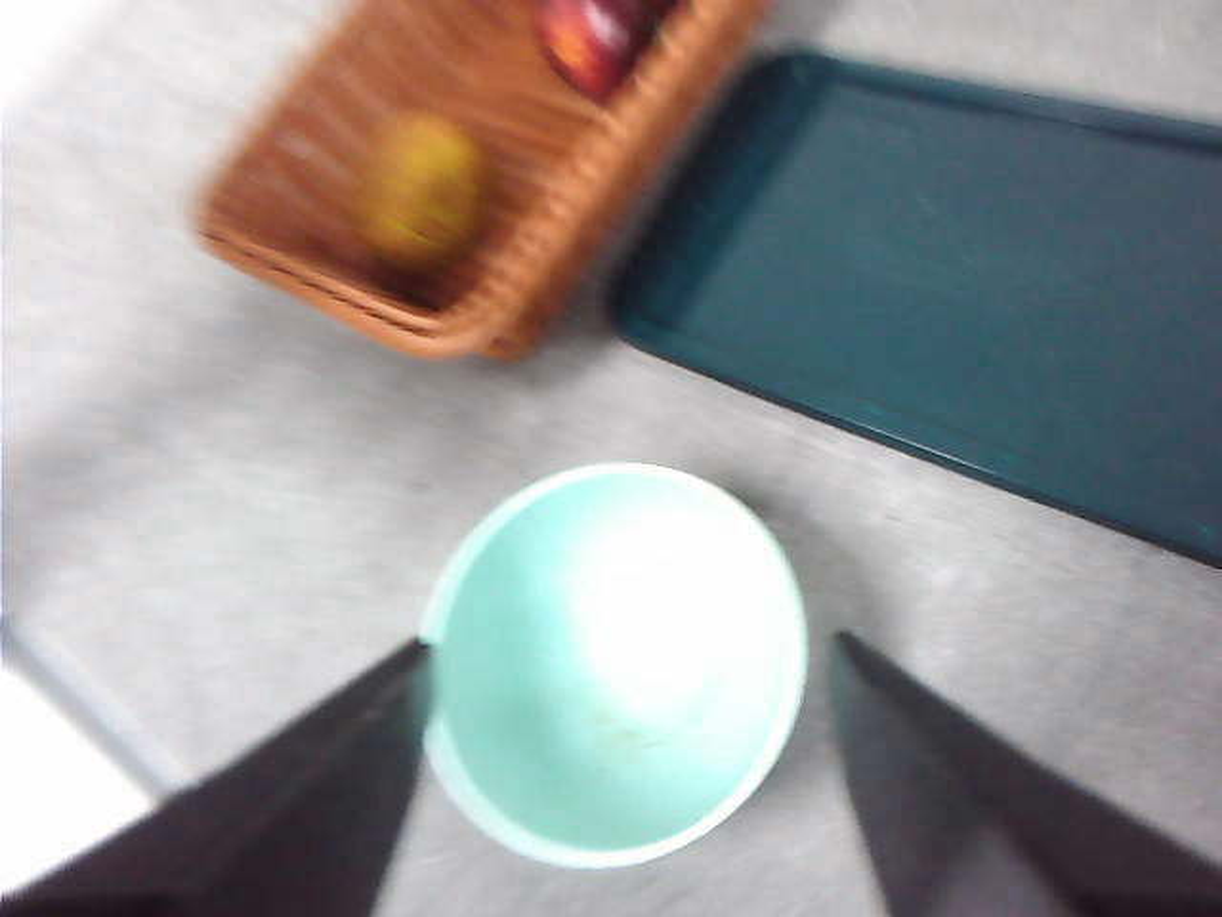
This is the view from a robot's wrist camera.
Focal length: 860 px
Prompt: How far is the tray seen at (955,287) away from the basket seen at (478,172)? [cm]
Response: 20.7 centimetres

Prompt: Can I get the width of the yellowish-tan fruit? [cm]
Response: I'd say 5.2 centimetres.

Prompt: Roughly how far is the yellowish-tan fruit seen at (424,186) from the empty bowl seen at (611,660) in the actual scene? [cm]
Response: Close to 21.3 centimetres.

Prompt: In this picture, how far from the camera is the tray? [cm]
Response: Maybe 32.7 centimetres.

